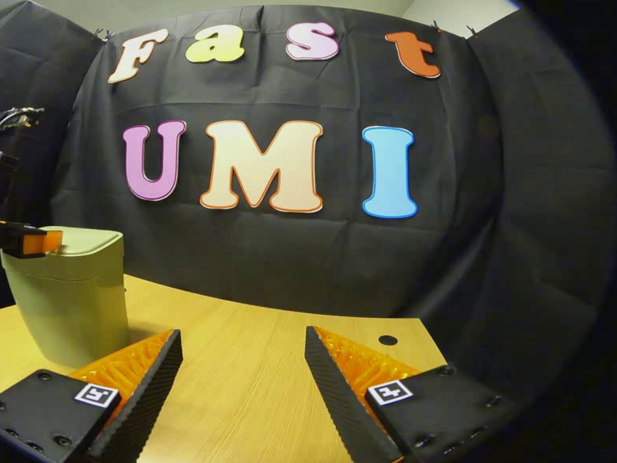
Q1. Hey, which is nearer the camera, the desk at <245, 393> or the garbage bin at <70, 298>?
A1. garbage bin

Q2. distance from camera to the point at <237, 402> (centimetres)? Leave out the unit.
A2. 35.5

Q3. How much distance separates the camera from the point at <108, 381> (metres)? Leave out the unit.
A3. 0.066

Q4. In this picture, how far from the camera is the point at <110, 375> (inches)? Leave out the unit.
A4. 2.8

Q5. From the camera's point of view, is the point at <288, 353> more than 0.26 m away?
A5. Yep

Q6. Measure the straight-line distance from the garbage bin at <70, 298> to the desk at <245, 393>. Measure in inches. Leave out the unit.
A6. 14.5

